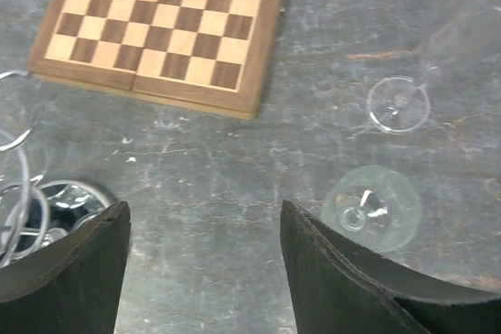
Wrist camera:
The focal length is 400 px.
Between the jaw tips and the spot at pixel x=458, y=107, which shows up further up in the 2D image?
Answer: The spot at pixel x=458, y=107 is further up in the 2D image.
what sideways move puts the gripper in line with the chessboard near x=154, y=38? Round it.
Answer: Something like 0.06 m to the left.
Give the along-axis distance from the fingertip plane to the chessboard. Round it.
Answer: 0.33 m forward.
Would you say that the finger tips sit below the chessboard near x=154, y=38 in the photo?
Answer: Yes.
